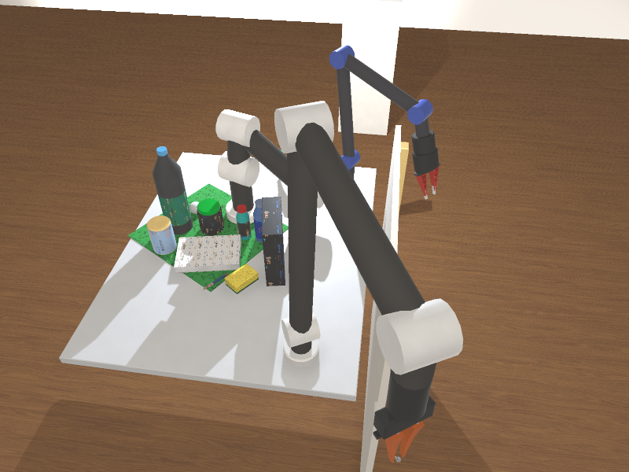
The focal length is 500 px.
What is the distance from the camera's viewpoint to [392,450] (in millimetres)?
748

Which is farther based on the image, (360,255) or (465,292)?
(465,292)

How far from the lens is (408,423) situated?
0.707 m

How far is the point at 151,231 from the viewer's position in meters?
1.549

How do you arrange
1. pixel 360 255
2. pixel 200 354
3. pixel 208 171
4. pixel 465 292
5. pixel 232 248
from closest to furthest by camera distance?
1. pixel 360 255
2. pixel 200 354
3. pixel 232 248
4. pixel 208 171
5. pixel 465 292

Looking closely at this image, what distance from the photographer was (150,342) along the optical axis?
1373 millimetres

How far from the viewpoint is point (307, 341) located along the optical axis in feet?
4.132

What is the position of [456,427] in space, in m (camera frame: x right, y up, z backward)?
(0.607, -0.819, -2.145)

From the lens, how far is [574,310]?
8.577 ft

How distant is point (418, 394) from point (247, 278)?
92.3cm

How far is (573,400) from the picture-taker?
2241 millimetres

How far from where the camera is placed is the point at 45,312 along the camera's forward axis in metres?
2.593

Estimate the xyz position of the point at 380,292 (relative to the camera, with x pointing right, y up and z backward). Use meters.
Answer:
(0.083, -0.071, -0.638)

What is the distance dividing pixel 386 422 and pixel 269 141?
107.7 centimetres

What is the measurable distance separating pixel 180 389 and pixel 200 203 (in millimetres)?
1044

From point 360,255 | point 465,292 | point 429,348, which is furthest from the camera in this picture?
point 465,292

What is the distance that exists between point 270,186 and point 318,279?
50.7 centimetres

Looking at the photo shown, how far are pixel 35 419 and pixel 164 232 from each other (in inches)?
49.21

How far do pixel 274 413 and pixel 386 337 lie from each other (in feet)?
5.662

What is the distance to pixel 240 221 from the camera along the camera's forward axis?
5.297ft

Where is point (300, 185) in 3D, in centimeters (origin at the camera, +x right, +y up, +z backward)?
(-2.4, 9.0, -89.0)

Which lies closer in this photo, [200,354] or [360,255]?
[360,255]
